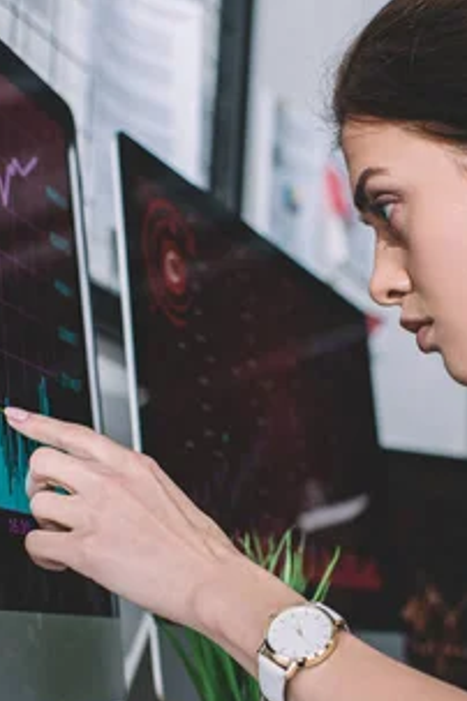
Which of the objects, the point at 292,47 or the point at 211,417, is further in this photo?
the point at 292,47

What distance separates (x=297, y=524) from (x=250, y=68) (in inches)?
31.2

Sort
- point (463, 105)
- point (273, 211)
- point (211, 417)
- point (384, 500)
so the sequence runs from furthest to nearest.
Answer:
point (273, 211)
point (384, 500)
point (211, 417)
point (463, 105)

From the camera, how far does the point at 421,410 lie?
8.10 ft

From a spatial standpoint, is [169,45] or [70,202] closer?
[70,202]

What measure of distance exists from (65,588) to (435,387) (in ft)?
5.75

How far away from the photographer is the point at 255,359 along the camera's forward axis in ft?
3.99

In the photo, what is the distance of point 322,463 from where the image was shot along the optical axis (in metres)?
1.30

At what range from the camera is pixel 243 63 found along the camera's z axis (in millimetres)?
1767

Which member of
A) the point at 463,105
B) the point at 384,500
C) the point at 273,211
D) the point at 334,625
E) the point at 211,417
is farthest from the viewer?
the point at 273,211

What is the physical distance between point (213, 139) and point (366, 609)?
69cm

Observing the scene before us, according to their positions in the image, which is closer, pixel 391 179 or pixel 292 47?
pixel 391 179

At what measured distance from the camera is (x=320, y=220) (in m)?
2.04

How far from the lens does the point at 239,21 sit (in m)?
1.79

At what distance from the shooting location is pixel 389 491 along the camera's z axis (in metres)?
1.48

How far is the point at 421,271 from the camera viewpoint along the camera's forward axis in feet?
3.09

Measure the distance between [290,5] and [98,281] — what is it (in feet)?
2.57

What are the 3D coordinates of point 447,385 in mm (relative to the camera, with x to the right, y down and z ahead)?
(428, 69, 2639)

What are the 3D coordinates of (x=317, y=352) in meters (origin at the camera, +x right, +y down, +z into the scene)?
(0.09, 0.00, 1.37)

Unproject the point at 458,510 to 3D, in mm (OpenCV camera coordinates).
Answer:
(266, 188, 1543)

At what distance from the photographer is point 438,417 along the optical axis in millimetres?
2570

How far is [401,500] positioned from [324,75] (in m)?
0.57

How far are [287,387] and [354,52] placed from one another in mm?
378
